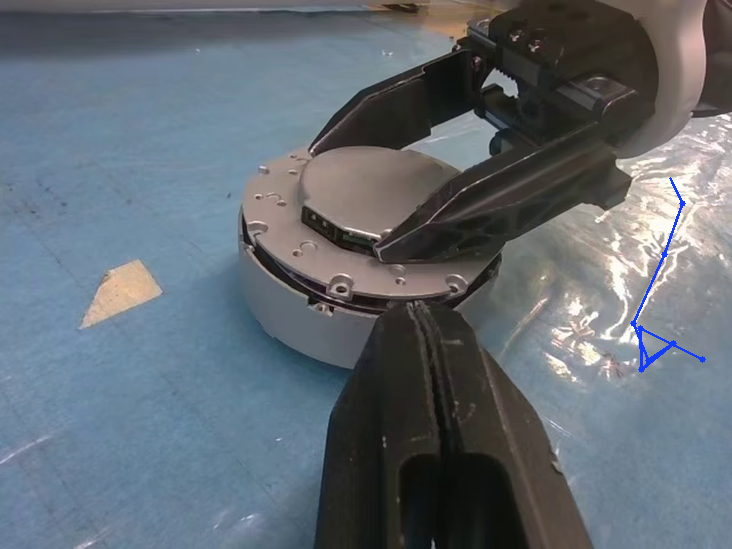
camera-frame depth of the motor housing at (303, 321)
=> 134 millimetres from the camera.
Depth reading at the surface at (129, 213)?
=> Depth: 205 millimetres.
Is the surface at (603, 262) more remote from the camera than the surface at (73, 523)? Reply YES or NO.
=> YES
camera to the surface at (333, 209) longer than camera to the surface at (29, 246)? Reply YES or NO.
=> NO
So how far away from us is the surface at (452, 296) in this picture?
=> Its depth is about 130 millimetres.
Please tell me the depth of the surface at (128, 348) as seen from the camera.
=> It's 148 millimetres away.
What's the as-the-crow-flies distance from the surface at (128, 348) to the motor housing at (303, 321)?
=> Around 63 millimetres.
